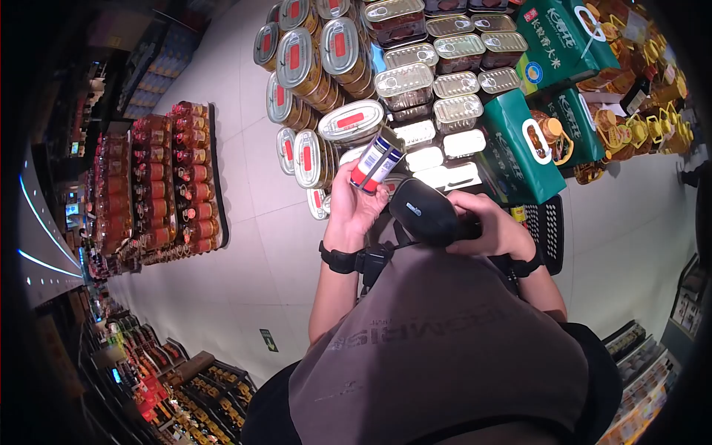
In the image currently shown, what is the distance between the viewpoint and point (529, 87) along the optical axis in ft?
1.254

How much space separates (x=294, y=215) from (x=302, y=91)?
1436 millimetres

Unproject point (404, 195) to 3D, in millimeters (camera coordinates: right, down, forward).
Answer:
(49, -31, 293)

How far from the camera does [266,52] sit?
1.248 ft

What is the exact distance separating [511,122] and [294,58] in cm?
43.6

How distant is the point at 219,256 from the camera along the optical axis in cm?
190.6

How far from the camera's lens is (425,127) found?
484 mm

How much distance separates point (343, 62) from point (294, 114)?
171 millimetres

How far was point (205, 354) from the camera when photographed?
213.5 cm

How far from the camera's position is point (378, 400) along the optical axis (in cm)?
14.4

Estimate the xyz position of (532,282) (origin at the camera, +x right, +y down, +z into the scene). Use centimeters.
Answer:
(26.3, 10.1, 28.2)

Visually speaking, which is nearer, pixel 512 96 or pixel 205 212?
pixel 512 96

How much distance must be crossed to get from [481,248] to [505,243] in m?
0.042

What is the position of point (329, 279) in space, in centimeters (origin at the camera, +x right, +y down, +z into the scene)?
(-6.0, 9.5, 35.4)

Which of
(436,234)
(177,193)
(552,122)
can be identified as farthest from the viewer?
(177,193)

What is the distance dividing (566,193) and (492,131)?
49.74 inches

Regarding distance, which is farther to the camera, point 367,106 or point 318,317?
point 367,106

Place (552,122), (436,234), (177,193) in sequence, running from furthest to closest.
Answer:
(177,193) → (552,122) → (436,234)

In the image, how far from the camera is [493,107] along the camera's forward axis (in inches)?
14.79

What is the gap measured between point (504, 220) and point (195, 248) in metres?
2.127

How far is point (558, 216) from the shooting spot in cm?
78.8

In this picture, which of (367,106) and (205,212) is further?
(205,212)

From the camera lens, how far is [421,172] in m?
0.587
